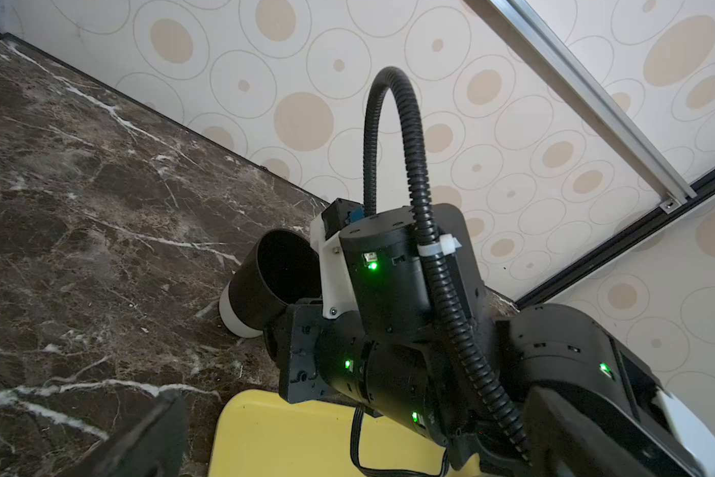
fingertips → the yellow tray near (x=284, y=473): 30.5 cm
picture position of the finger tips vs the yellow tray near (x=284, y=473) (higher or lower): higher
